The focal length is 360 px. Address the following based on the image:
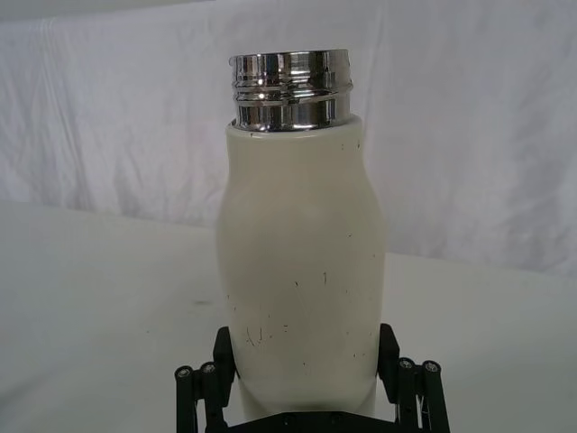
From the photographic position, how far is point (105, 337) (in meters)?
0.335

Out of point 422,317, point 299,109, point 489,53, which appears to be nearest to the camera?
point 299,109

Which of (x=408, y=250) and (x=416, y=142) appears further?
(x=408, y=250)

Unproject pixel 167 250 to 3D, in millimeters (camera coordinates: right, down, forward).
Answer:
(-175, 39, 499)

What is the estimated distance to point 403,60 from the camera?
42.4 cm

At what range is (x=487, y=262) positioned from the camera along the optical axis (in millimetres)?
481

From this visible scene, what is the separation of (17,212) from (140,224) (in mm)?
273

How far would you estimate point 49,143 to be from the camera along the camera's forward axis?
2.197ft

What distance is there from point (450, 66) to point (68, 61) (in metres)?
0.590

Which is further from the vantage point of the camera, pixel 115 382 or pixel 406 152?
pixel 406 152

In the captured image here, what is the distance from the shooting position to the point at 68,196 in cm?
70.6

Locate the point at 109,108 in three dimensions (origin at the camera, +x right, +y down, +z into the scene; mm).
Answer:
(-307, -191, 594)

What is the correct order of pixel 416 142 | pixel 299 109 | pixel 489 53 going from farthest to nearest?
pixel 416 142 > pixel 489 53 > pixel 299 109

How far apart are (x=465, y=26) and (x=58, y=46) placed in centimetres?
61.5

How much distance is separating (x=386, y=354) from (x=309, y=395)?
0.038 m

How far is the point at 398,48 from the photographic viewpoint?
42.1cm

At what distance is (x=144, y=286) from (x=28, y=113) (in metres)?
0.489

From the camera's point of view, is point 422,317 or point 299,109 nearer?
point 299,109

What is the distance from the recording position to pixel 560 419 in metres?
0.245

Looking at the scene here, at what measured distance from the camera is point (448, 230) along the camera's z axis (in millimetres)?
482

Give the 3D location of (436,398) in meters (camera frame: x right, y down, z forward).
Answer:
(0.056, 0.068, 0.135)

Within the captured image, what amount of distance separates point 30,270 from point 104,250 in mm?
89

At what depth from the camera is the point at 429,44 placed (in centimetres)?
40.9
